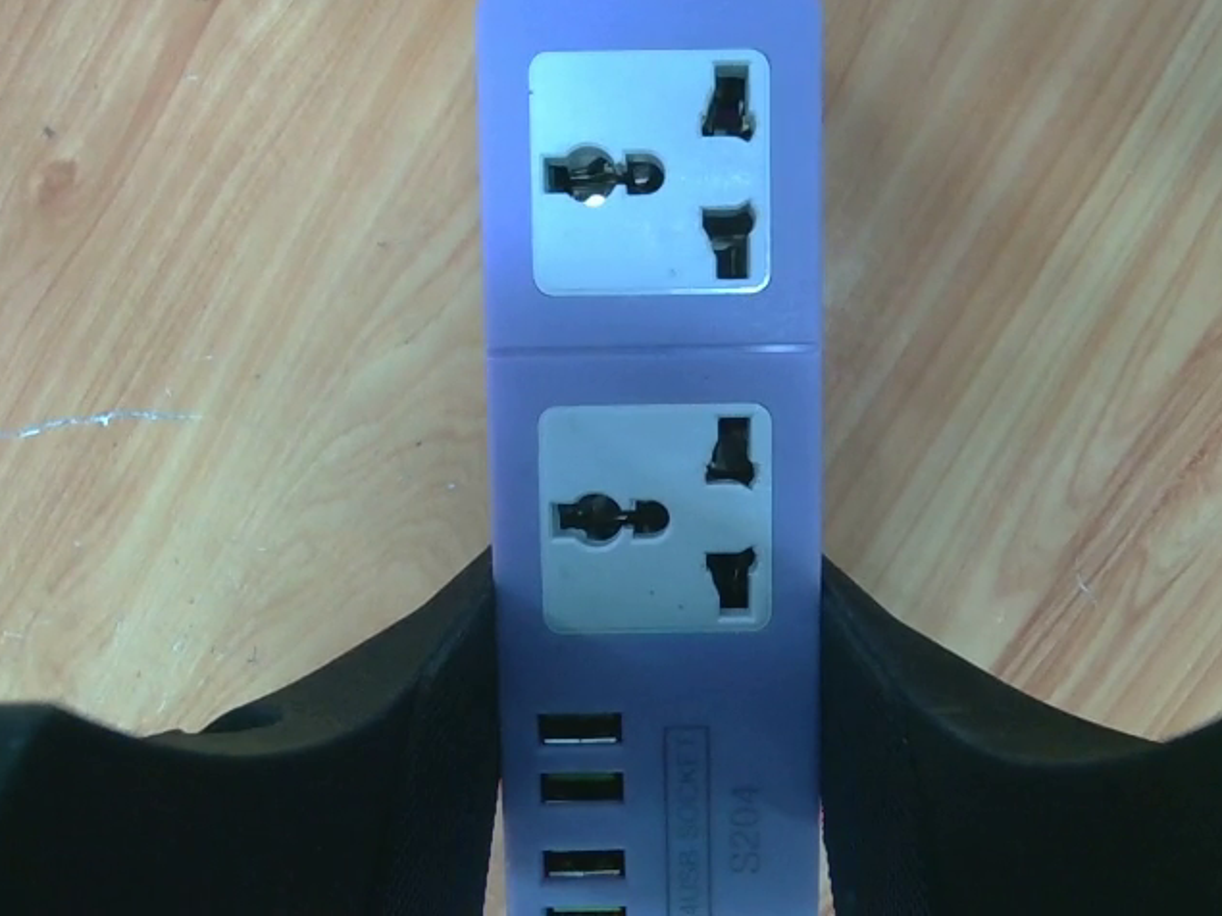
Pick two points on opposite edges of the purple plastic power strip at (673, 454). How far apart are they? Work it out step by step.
Physical size ~ 4.7 cm
Edge pixels: (491, 454), (820, 454)
Size in the image = 820 - 491 = 329 px
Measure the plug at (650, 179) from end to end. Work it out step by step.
Physical size ~ 3.3 cm
Edge pixels: (650, 50), (650, 293)
Size in the image = 293 - 50 = 243 px
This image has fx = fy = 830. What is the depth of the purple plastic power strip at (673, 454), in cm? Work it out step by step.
Depth = focal length * physical size / size in the image = 830 * 4.7 / 329 = 11.9 cm
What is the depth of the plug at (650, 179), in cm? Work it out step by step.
Depth = focal length * physical size / size in the image = 830 * 3.3 / 243 = 11.3 cm
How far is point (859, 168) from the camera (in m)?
0.146
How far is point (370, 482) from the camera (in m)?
0.152
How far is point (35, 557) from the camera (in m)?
0.153
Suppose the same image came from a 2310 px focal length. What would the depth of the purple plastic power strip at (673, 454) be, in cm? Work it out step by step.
Depth = focal length * physical size / size in the image = 2310 * 4.7 / 329 = 33.0 cm
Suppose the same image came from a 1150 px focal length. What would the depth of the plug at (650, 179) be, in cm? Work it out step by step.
Depth = focal length * physical size / size in the image = 1150 * 3.3 / 243 = 15.6 cm
